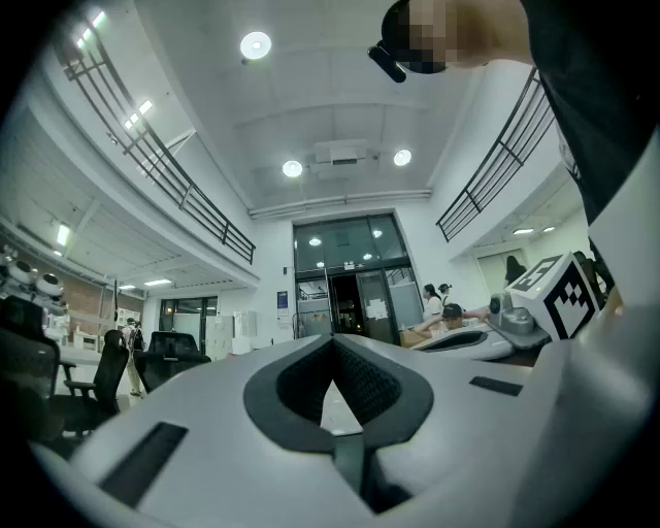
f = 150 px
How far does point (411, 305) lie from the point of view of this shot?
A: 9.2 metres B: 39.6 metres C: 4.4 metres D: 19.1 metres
C
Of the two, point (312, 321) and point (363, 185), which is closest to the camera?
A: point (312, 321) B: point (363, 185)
A
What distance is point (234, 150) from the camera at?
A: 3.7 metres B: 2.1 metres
A
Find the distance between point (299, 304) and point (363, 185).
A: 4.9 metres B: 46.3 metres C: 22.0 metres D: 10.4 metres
A
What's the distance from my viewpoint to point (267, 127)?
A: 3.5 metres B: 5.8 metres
A
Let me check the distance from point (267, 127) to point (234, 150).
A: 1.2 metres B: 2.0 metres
A
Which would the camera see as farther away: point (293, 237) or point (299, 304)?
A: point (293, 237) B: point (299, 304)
A
